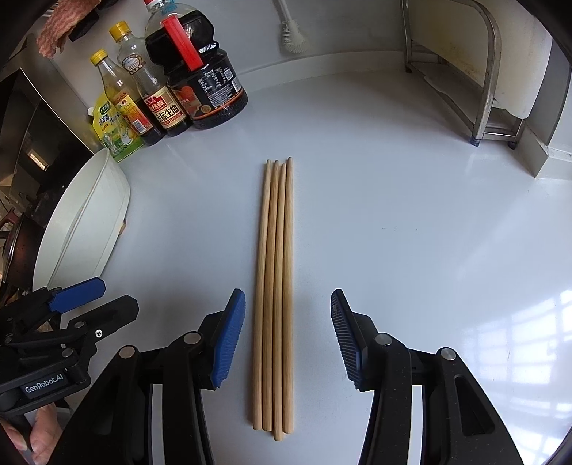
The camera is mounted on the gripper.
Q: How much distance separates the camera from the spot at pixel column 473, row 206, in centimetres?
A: 14.4
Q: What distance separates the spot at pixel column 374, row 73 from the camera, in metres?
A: 0.287
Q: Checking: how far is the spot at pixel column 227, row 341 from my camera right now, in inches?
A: 3.2
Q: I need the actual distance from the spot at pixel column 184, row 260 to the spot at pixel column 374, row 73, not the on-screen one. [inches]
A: 15.5
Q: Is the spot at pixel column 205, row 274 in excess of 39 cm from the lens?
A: No.
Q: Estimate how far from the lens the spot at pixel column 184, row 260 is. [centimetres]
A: 20.0
